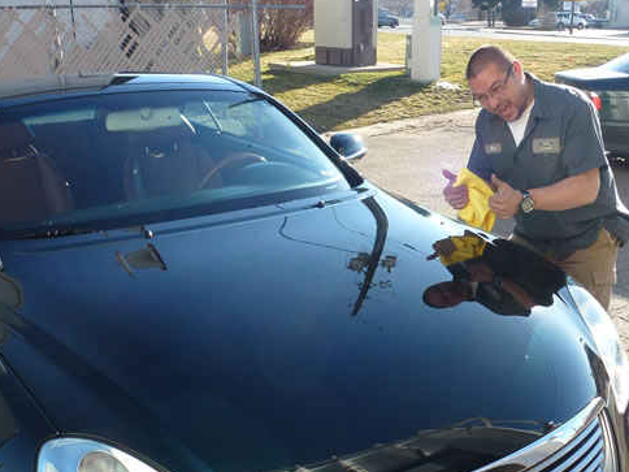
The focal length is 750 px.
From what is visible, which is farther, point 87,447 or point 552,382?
point 552,382

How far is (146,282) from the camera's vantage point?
7.51 ft

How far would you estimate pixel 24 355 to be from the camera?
1956 millimetres

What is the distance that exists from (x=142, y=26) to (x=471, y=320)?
378 inches

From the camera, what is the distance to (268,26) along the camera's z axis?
71.9ft

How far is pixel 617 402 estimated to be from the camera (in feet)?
6.85

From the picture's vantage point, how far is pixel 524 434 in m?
1.75

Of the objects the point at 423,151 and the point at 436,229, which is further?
the point at 423,151

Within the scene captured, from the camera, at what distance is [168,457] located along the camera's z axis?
1603 mm

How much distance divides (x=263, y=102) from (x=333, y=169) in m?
0.58

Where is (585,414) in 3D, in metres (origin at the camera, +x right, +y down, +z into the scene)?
(0.71, 0.46, 1.90)

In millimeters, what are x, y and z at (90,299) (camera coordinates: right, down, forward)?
(-637, 183, 2192)

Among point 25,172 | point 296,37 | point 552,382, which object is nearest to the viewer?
point 552,382

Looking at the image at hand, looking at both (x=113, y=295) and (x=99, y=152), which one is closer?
(x=113, y=295)

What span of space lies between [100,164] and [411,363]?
1589 mm

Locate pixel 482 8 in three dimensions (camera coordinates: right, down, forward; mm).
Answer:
(13368, -17999, 59544)

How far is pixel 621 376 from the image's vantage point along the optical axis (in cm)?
221

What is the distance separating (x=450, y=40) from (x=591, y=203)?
25.3 metres

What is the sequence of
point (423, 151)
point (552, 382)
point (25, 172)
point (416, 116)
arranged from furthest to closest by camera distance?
point (416, 116)
point (423, 151)
point (25, 172)
point (552, 382)

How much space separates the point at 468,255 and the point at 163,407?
1.35 metres

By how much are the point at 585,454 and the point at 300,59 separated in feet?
58.0

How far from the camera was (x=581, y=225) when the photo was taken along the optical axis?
3282 millimetres

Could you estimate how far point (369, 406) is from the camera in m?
1.74
